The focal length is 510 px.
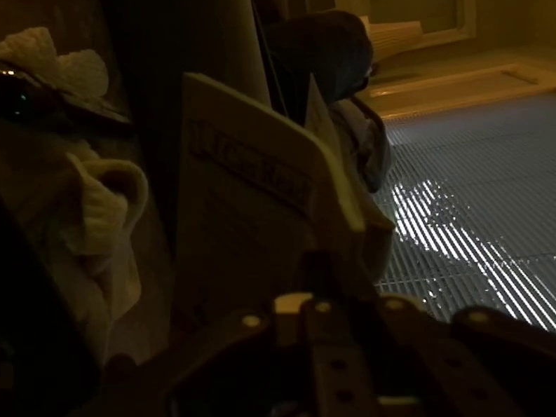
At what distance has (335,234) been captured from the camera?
0.16m

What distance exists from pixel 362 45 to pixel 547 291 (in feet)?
2.86

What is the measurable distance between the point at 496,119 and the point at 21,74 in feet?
10.04

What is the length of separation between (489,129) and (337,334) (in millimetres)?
2973

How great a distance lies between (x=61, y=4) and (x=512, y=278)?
4.695 ft

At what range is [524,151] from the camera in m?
2.46

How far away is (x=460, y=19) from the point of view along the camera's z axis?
5350 mm

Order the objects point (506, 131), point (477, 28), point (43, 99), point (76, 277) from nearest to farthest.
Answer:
point (43, 99) → point (76, 277) → point (506, 131) → point (477, 28)

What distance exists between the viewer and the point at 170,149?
623 mm

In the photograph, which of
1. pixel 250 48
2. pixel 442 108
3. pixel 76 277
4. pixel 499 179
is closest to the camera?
pixel 76 277

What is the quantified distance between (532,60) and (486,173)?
8.574ft

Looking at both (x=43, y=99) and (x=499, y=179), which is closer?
(x=43, y=99)

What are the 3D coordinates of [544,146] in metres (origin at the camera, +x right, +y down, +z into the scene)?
(1.217, -0.285, 2.474)

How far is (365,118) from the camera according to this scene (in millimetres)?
1413

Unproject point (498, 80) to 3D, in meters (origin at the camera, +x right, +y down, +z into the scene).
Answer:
(1.589, -0.931, 3.894)

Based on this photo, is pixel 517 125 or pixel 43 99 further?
pixel 517 125

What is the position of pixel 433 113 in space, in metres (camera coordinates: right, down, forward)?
(0.974, -0.601, 3.346)

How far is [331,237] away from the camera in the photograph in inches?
6.32

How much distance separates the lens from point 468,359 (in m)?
0.10

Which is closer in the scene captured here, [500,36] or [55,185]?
[55,185]

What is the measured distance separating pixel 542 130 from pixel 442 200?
956 mm

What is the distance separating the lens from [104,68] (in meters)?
0.53

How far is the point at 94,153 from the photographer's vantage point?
0.37 metres
